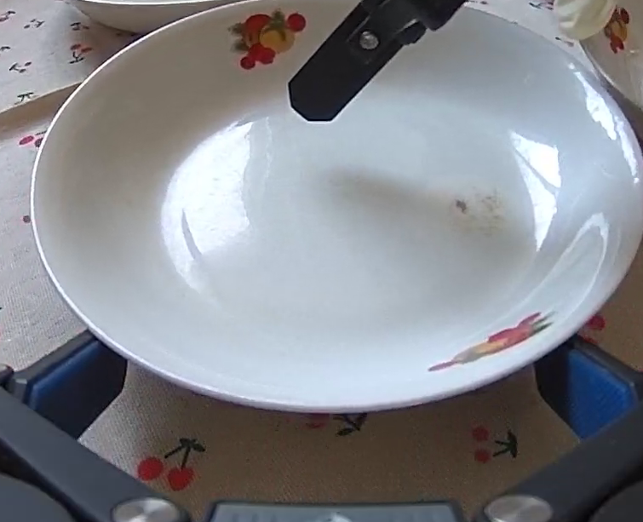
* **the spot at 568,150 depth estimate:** 0.18 m.
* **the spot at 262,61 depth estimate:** 0.22 m.
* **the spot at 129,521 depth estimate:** 0.06 m.
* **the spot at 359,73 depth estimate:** 0.16 m.
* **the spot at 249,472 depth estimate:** 0.15 m.
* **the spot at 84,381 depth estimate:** 0.12 m.
